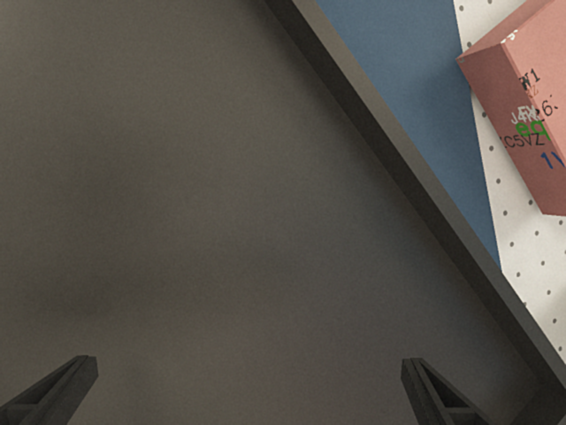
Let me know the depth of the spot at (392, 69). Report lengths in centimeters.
About 17.0 cm
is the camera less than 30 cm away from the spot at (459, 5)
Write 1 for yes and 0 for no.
1
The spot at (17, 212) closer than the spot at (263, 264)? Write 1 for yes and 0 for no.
1
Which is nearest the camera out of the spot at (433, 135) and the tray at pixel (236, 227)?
The tray at pixel (236, 227)
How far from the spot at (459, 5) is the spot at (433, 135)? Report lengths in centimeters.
About 5.3 cm
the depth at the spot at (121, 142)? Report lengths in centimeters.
About 14.0 cm
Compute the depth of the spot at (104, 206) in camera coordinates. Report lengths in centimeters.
About 14.0 cm
